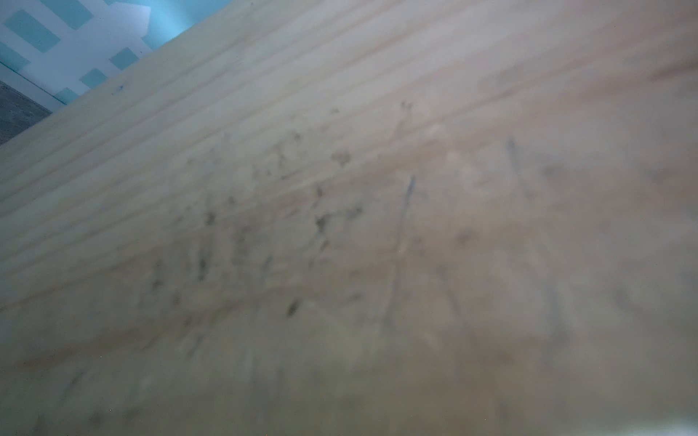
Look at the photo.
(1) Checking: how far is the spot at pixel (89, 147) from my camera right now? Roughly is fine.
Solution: about 11cm
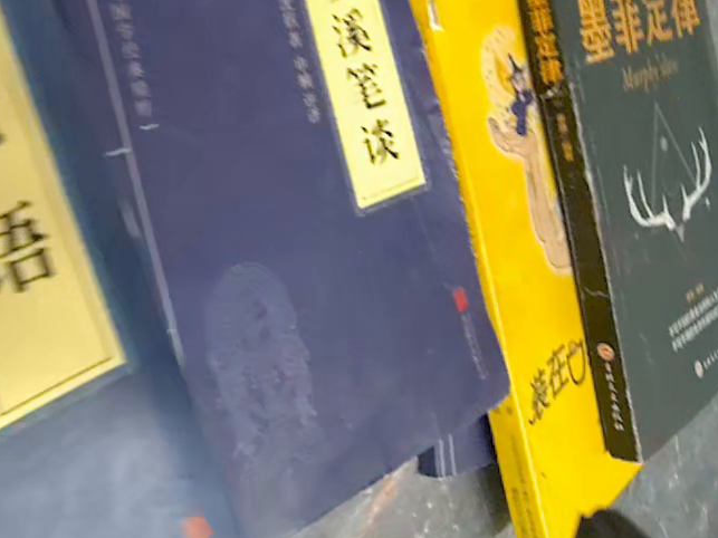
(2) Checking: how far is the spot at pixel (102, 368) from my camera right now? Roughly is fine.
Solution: about 16cm
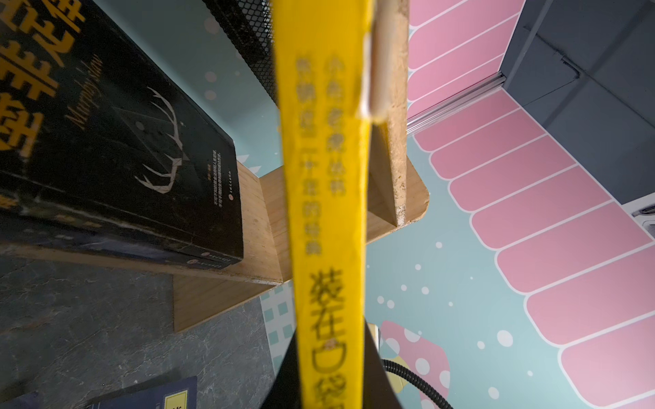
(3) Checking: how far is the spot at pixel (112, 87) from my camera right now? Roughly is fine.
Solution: about 15cm
